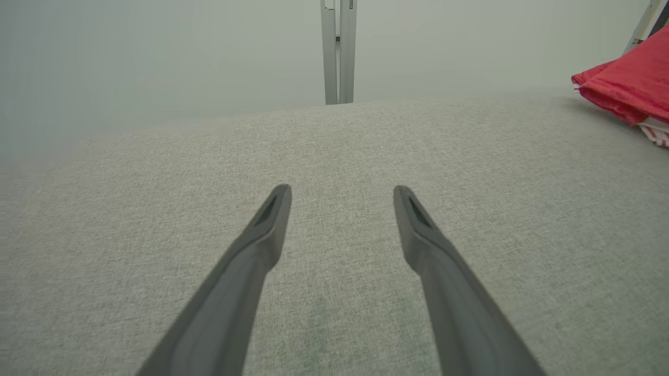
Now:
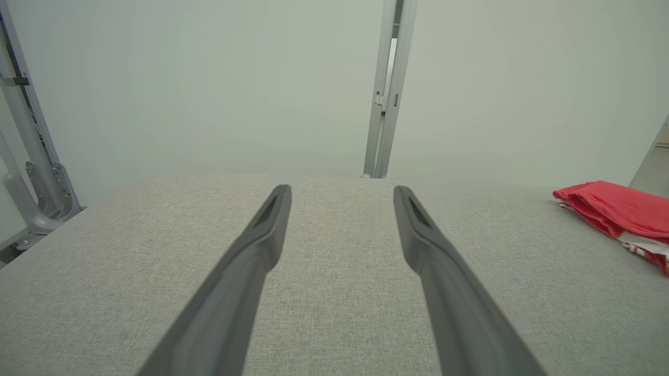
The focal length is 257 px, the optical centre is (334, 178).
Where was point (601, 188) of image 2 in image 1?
[619, 68]
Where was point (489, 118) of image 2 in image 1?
[466, 13]
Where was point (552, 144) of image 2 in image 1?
[534, 39]
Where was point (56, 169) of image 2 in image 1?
out of view
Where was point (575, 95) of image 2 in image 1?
out of view
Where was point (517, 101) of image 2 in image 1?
out of view
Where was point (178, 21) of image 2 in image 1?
out of view
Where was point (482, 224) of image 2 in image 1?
[484, 139]
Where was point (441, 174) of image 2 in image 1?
[415, 92]
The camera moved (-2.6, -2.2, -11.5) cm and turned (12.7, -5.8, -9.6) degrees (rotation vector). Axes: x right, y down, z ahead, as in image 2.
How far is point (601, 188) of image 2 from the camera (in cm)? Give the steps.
Same point in image 1: (619, 68)
Lens distortion: too large to triangulate
Depth by eye ≈ 41.3 cm
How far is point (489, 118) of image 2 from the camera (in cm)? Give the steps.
Same point in image 1: (466, 13)
Lens distortion: small
With the camera's turn undone = (466, 13) rotated by (-12.7, 5.8, 9.6) degrees = (506, 101)
Parallax in x = 506 − 489 = 17 px
Pixels from centre = 506 − 334 = 172 px
Depth = (focal length × move right − pixels from centre × move ahead) ÷ parallax = (257 × (-2.6) − 172 × (-11.5)) ÷ 17 = (-668.2 − (-1978)) ÷ 17 = 1309.8 ÷ 17 = 77.0 cm
